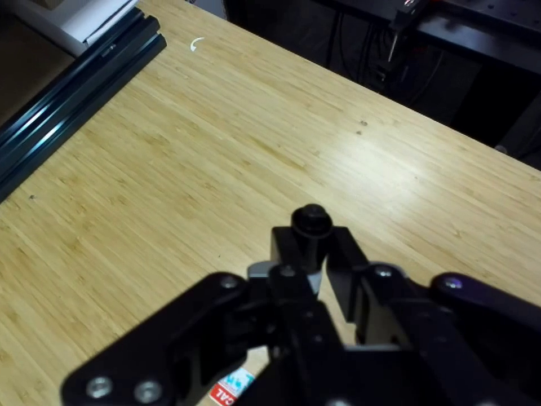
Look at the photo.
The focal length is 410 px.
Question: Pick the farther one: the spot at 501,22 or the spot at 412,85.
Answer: The spot at 412,85

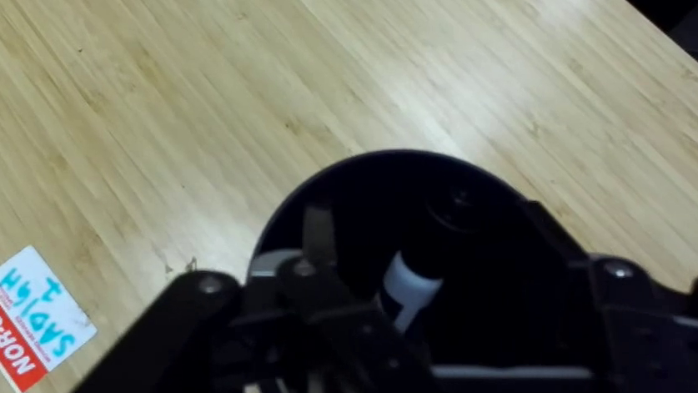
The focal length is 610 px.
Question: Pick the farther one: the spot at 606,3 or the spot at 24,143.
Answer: The spot at 606,3

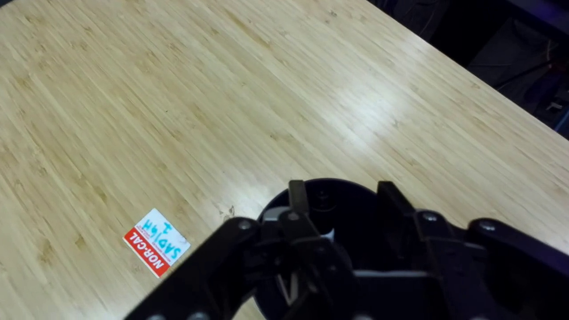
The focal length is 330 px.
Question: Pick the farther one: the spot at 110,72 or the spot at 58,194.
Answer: The spot at 110,72

